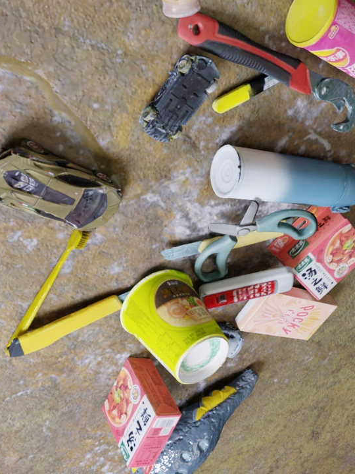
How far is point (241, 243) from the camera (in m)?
0.81
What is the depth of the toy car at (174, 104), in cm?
65.5
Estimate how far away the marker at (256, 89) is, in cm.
70.7
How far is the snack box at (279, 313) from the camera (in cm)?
95.4
